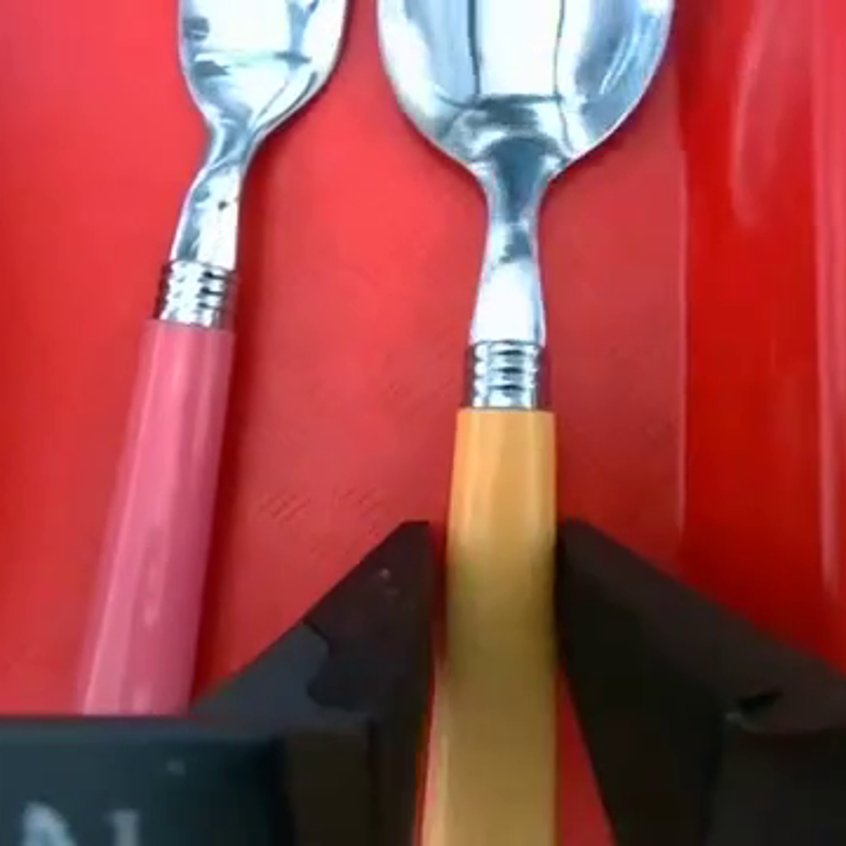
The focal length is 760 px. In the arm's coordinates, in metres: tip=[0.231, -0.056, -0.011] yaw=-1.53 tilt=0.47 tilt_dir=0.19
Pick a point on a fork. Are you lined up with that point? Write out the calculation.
Fork: at (186, 353)
Going straight down, the gripper lands at: (492, 562)
Offset right in the picture ≈ -0.041 m
Offset up in the picture ≈ 0.029 m
Picture right, in the arm's axes = (cos(yaw), sin(yaw)) = (cos(-1.53), sin(-1.53)) = (0.041, -0.999)
Picture up, in the arm's axes = (-sin(yaw), cos(yaw)) = (0.999, 0.041)
Move = offset right × picture right + offset up × picture up = -0.041 × (0.041, -0.999) + 0.029 × (0.999, 0.041) = (0.027, 0.042) m
Goal = tip + move = (0.231, -0.056) + (0.027, 0.042) = (0.258, -0.014) m
Length of the move = √(0.027² + 0.042²) = 0.050 m
Lined up (within 0.02 m)? 0.050 ≥ 0.02, so no
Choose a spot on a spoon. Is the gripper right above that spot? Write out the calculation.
Spoon: at (504, 353)
Going straight down, the gripper lands at: (492, 562)
Offset right in the picture ≈ 0.001 m
Offset up in the picture ≈ 0.028 m
Picture right, in the arm's axes = (cos(yaw), sin(yaw)) = (cos(-1.53), sin(-1.53)) = (0.041, -0.999)
Picture up, in the arm's axes = (-sin(yaw), cos(yaw)) = (0.999, 0.041)
Move = offset right × picture right + offset up × picture up = 0.001 × (0.041, -0.999) + 0.028 × (0.999, 0.041) = (0.028, 0.000) m
Goal = tip + move = (0.231, -0.056) + (0.028, 0.000) = (0.259, -0.056) m
Length of the move = √(0.028² + 0.000²) = 0.028 m
Lined up (within 0.02 m)? 0.028 ≥ 0.02, so no
